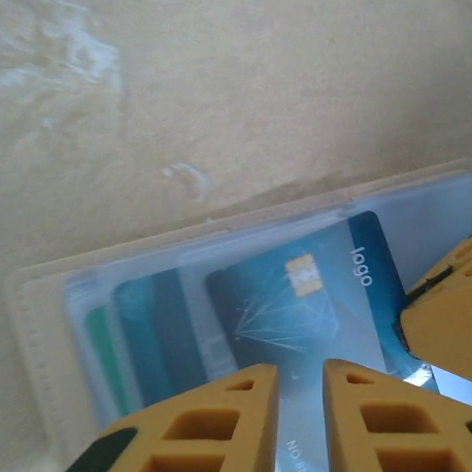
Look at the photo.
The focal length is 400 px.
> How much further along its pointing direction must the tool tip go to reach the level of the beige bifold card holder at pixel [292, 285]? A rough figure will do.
3 cm
